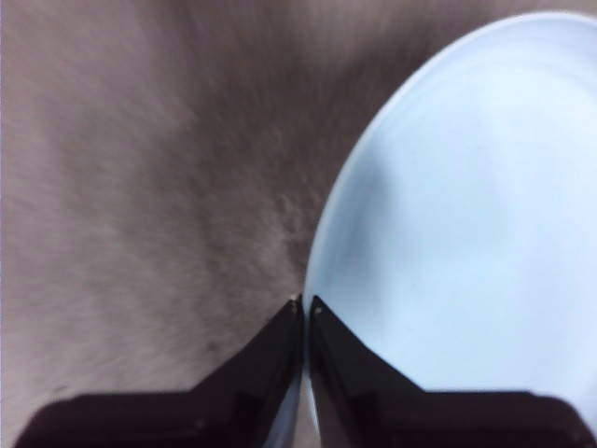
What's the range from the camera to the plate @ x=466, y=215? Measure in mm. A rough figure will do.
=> 175
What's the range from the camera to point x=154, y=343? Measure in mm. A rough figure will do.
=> 201
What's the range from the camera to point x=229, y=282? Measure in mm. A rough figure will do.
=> 202
